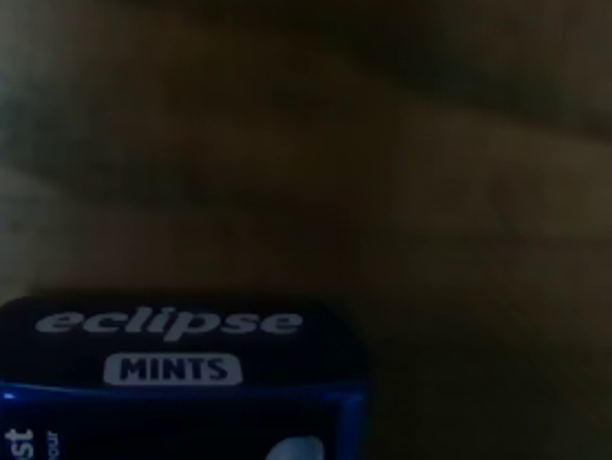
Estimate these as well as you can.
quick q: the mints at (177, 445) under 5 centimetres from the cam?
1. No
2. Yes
1
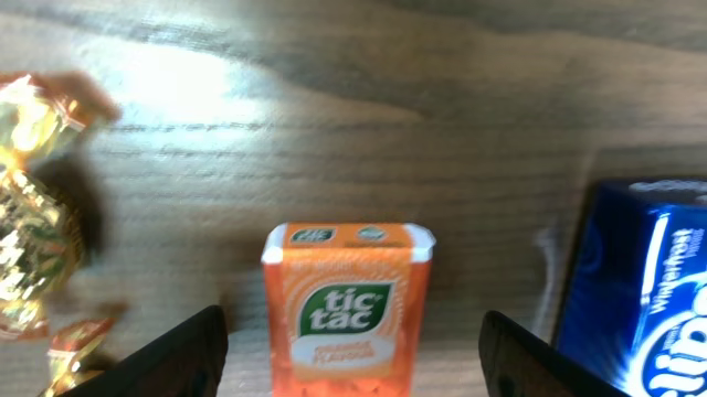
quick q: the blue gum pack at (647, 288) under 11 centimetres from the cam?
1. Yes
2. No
1
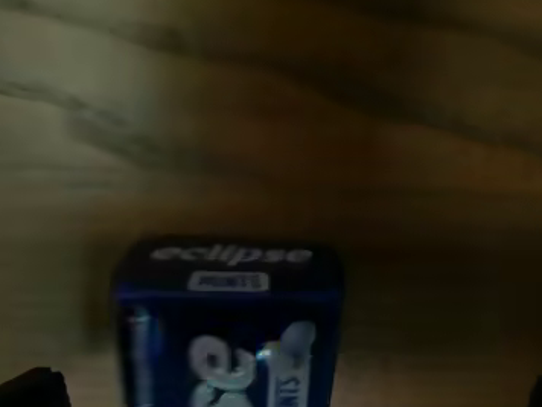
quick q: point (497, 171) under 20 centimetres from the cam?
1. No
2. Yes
2
